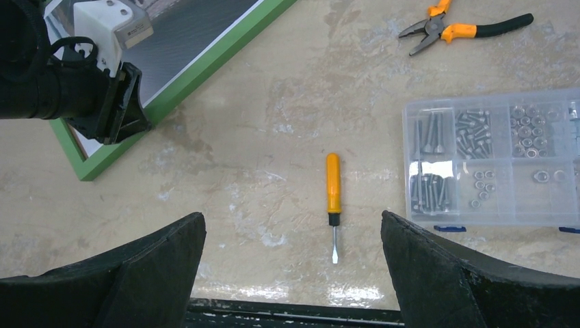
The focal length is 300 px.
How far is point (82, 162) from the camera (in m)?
0.453
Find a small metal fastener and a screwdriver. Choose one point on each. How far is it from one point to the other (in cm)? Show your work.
Small metal fastener: at (540, 175), depth ≈ 31.6 cm
Screwdriver: at (333, 160), depth ≈ 36.4 cm
Difference in the image plane ≈ 21.9 cm
Depth difference = 36.4 − 31.6 = 4.8 cm
Distance = √(difference in the image plane² + depth difference²) = √(21.9² + 4.8²) = 22.4 cm
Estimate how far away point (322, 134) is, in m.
0.384
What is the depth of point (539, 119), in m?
0.316
